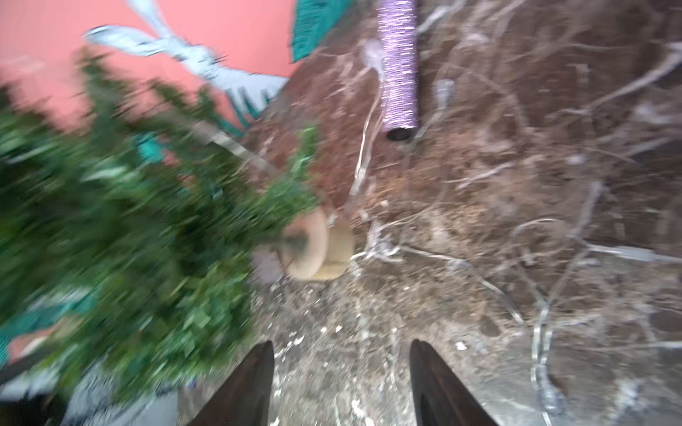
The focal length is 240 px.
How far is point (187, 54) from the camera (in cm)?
46.1
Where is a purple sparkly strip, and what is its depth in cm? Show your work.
Location: (406, 48)
Edges: (384, 65), (416, 65)
Size in the image = 416 - 384 = 32 px
Actual size ~ 3.5 cm
Distance = focal length * actual size / size in the image = 240 * 3.5 / 32 = 26.2 cm
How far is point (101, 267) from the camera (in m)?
0.13
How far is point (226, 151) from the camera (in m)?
0.21
